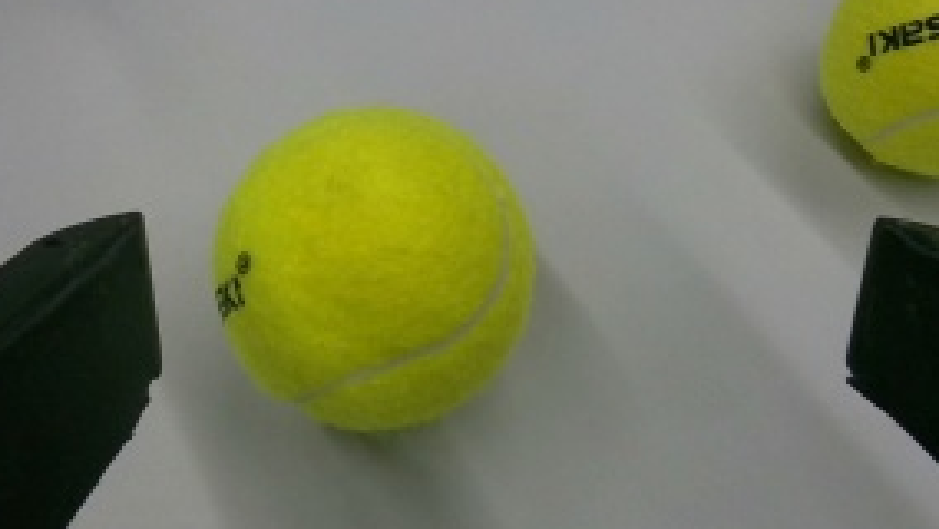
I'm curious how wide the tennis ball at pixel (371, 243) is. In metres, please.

A grasp on the tennis ball at pixel (371, 243) requires a jaw opening of about 0.059 metres.

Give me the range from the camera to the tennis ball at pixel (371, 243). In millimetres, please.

The tennis ball at pixel (371, 243) is at a depth of 120 millimetres.

